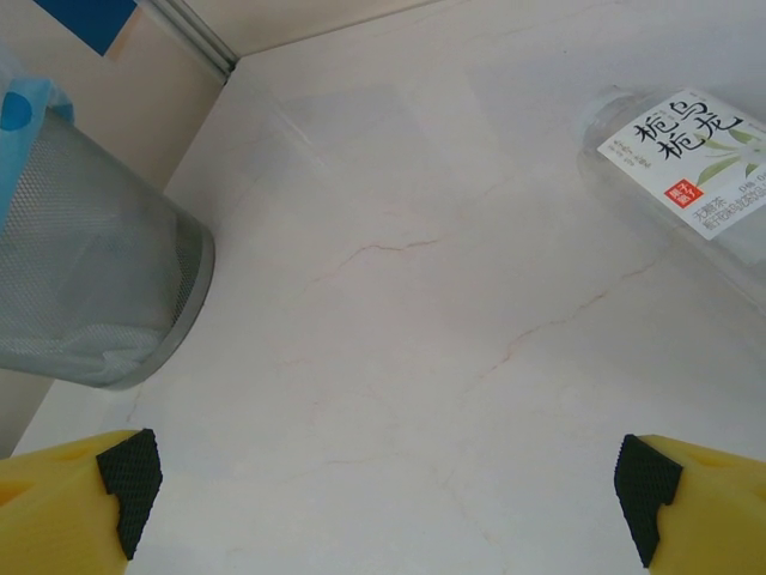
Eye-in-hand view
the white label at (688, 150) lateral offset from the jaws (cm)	right by 14.5
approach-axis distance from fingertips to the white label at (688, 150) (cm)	16.2
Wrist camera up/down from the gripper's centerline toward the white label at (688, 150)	up
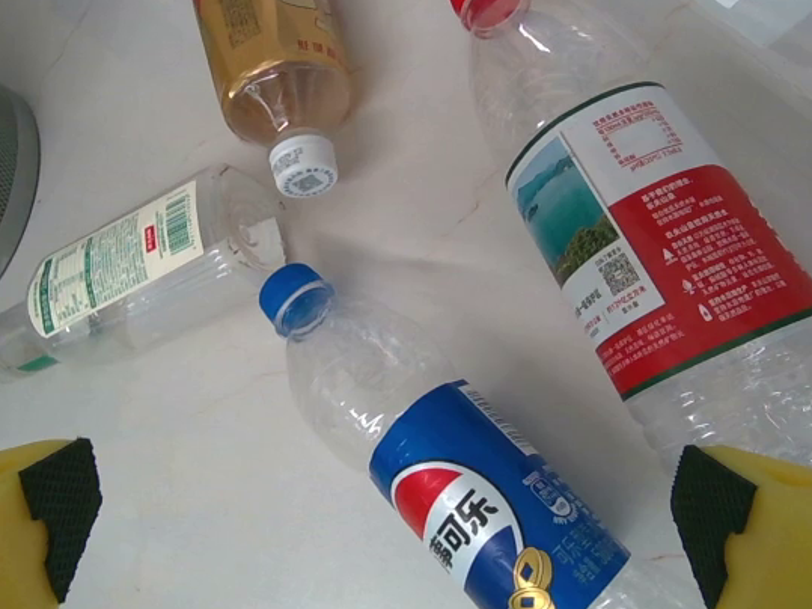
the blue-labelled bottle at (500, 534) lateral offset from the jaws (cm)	right by 3.5
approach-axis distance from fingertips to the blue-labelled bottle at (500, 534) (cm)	5.1
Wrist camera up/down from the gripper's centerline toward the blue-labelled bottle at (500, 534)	down
